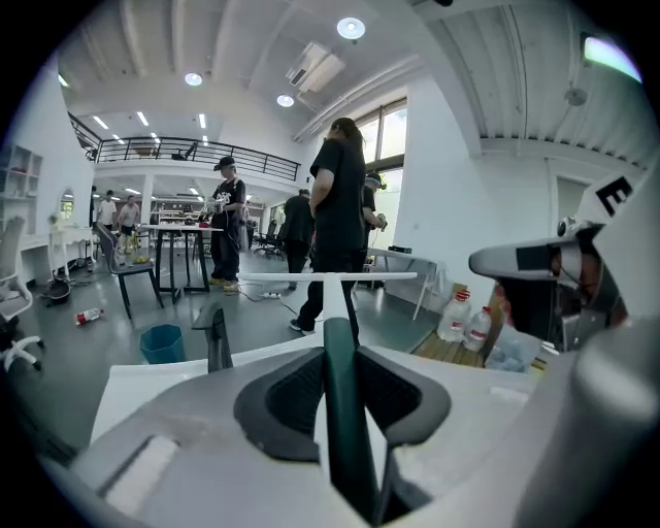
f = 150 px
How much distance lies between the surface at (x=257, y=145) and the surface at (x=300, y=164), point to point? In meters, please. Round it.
1.7m
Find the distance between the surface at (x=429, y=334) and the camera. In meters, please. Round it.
1.4m
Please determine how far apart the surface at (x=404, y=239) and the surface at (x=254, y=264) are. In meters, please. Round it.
3.0m
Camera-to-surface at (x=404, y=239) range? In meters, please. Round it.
2.4m
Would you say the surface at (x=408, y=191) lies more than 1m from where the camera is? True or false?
true
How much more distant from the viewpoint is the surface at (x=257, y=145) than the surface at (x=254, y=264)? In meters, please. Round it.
1.1m
